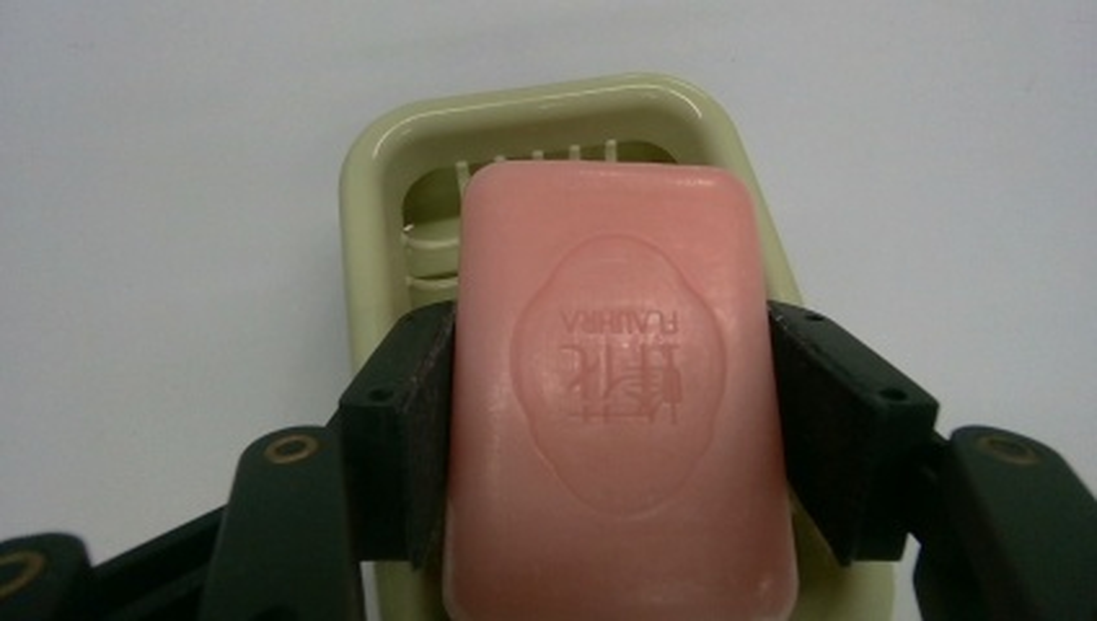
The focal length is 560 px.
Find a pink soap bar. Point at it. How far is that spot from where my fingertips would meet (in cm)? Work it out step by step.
Where the fingertips would meet: pixel (596, 348), depth ≈ 11.4 cm
Pink soap bar: pixel (619, 521), depth ≈ 7.4 cm
Forward = object depth - fingertip depth = 7.4 - 11.4 = -4.0 cm
Right of the fingertips ≈ 0.0 cm
Down from the fingertips ≈ 2.0 cm
Distance = √(forward² + right² + down²) = √((-4.0)² + 0.0² + 2.0²) = 4.5 cm
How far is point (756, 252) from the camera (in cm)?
8.7
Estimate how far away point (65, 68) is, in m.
0.156
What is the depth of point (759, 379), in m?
0.081
